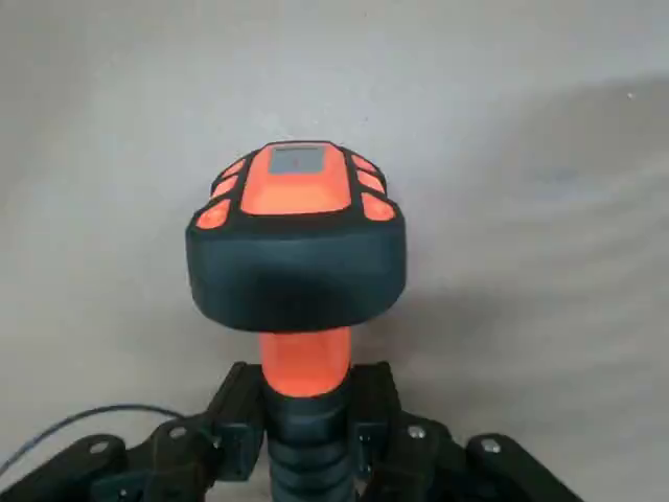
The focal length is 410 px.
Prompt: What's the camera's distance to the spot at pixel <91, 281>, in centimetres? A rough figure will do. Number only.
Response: 20

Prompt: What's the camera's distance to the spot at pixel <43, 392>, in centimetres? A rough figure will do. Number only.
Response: 21

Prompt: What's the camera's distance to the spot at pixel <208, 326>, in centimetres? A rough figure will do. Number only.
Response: 20

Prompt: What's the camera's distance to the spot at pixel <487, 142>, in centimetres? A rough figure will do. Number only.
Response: 20

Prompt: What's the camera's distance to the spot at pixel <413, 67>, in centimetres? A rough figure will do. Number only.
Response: 19

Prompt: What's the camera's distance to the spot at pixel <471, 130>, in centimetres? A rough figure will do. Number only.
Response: 20

